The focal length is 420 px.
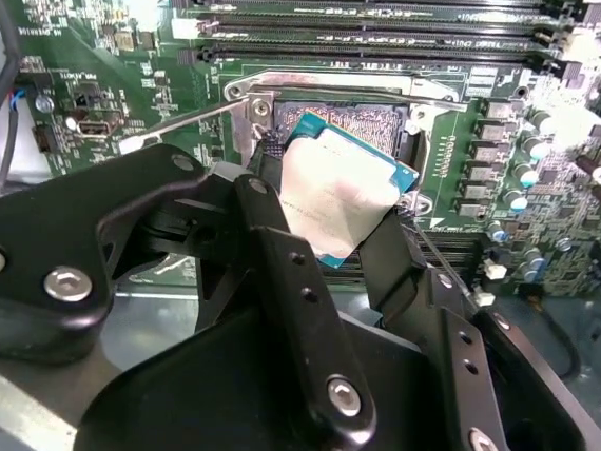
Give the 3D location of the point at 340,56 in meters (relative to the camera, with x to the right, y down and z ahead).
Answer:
(0.016, -0.070, 0.172)

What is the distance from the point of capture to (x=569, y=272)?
0.240 meters

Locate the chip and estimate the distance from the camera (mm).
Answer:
[338, 193], 147 mm

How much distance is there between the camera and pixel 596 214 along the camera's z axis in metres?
0.217

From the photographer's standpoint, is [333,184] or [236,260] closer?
[236,260]

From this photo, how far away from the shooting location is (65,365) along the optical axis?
6.1 centimetres

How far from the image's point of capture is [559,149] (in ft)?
0.643

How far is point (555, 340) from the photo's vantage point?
22.6 cm

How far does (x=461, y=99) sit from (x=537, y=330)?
0.138m

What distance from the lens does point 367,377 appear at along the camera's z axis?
2.99 inches

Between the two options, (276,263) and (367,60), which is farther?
(367,60)

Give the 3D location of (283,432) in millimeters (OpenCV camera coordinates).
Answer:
(-3, 30, 60)

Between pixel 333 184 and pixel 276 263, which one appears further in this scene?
pixel 333 184

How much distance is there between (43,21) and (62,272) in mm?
157

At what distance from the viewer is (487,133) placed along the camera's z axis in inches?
7.29

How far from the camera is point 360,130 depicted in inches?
7.48

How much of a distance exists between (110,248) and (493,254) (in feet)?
0.621

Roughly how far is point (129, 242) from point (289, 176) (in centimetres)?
6.1
